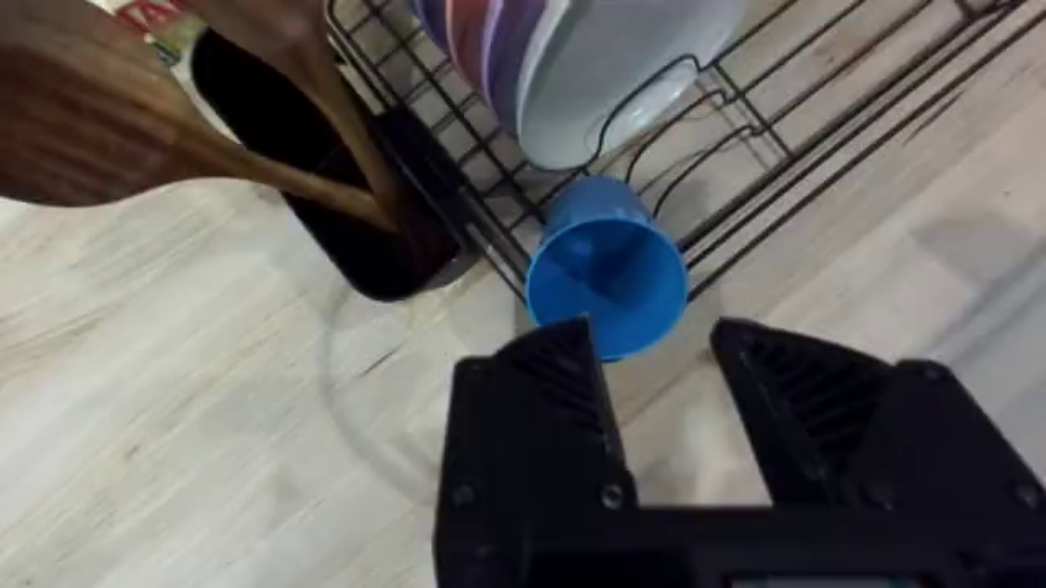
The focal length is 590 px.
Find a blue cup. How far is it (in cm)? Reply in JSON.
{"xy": [608, 270], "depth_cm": 34.2}
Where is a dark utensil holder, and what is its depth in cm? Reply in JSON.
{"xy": [363, 258], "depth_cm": 29.7}
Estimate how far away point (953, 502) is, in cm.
11.4
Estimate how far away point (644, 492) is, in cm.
39.4
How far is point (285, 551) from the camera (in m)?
0.393
